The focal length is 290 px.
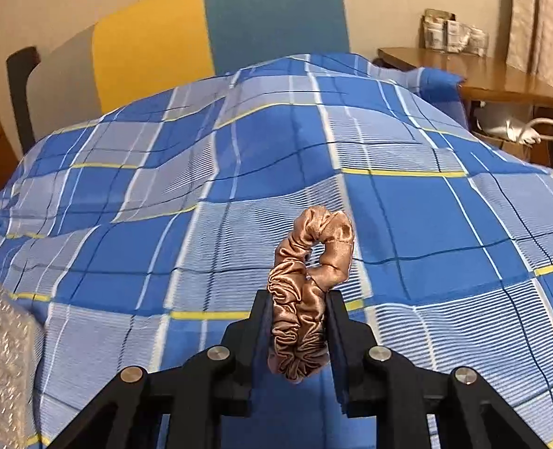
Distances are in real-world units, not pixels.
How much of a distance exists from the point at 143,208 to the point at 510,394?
1.622 feet

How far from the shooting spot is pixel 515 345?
0.507 feet

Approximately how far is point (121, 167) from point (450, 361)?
57.8 cm

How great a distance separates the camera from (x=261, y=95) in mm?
443

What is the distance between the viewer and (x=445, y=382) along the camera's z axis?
0.064 m

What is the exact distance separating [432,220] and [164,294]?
27.6 centimetres

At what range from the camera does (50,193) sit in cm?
46.4

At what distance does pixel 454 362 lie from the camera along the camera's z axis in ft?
0.534

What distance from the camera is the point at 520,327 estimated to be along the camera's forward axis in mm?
163

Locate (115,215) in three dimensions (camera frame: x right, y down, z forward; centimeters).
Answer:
(-26.4, -1.3, 41.9)

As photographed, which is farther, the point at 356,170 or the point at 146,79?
the point at 146,79

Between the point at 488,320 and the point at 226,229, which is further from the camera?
the point at 226,229

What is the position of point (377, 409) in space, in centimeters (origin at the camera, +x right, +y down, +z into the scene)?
(2.7, 5.2, 6.4)

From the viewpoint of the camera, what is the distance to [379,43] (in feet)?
2.984

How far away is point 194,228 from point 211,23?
0.640 m

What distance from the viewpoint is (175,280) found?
26.4 centimetres

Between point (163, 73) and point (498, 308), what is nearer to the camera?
point (498, 308)
